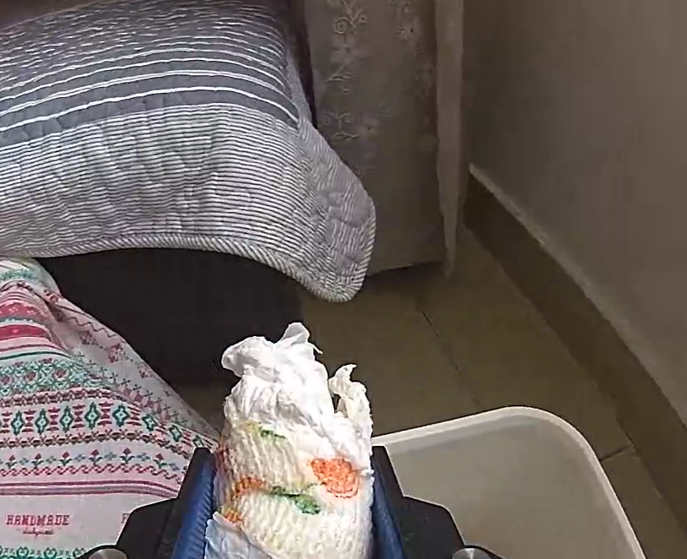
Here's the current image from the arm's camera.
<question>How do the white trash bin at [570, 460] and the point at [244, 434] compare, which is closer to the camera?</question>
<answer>Pretty sure it's the point at [244, 434].</answer>
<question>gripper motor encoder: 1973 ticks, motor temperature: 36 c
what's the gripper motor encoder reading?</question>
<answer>the gripper motor encoder reads 1973 ticks.</answer>
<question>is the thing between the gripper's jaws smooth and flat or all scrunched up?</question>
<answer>it's all scrunched up.</answer>
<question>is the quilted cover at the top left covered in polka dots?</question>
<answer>no, it has stripes, not polka dots.</answer>
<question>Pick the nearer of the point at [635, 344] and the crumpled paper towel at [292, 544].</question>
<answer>The crumpled paper towel at [292, 544], I think.</answer>
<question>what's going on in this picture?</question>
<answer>a gripper is holding a crumpled white wad with orange and green marks near a pale open bin, with a striped quilted cover, a patterned cloth and a curtain around it on a tiled floor.</answer>
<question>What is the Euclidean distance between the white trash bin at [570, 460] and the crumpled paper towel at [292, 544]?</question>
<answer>approx 23.5 centimeters</answer>
